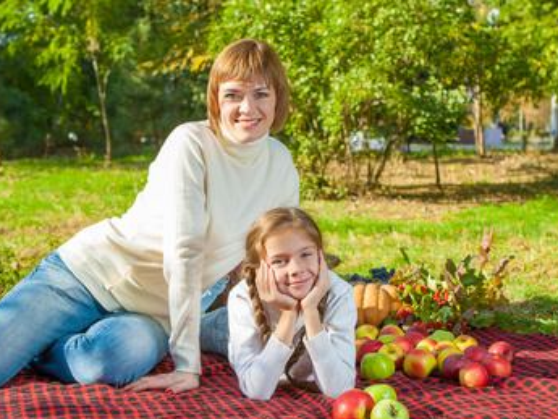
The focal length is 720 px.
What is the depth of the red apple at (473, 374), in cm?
370.5
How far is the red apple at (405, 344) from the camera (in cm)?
416.0
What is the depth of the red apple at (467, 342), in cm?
423.0
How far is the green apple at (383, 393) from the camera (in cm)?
330.9
